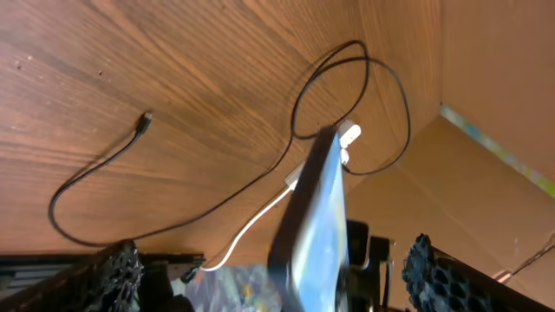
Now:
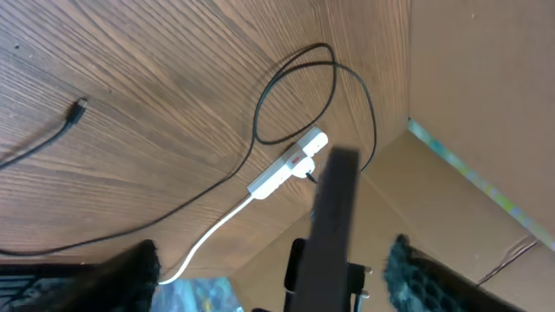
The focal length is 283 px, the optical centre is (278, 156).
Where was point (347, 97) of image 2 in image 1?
[379, 89]
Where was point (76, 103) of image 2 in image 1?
[143, 116]
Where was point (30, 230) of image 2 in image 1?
[105, 226]
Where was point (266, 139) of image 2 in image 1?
[303, 135]
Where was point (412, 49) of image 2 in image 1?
[444, 36]
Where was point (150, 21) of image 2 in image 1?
[203, 39]
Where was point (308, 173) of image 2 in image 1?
[343, 164]
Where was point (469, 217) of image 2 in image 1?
[508, 202]
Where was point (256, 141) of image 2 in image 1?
[294, 137]
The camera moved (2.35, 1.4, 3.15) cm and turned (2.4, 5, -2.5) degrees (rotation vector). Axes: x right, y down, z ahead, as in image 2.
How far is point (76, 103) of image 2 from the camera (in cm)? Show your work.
Same point in image 1: (143, 116)
Lens distortion: small
With the camera's turn undone = (143, 116) rotated by (-2.4, -5, 2.5) degrees = (114, 120)
Shift in x = 114 - 76 = 38 px
Pixels from centre = 114 - 278 = -164 px
Depth = (focal length * move right - pixels from centre * move ahead) / shift = (283 * 2.35 - (-164) * 3.15) / 38 = (665.05 - (-516.6)) / 38 = 1181.65 / 38 = 31.1 cm
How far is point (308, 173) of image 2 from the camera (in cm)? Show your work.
Same point in image 1: (343, 164)
Lens distortion: small
With the camera's turn undone = (343, 164) rotated by (-2.4, -5, 2.5) degrees = (317, 178)
Shift in x = 317 - 308 = 9 px, too small to triangulate
Depth ~ 61.3 cm
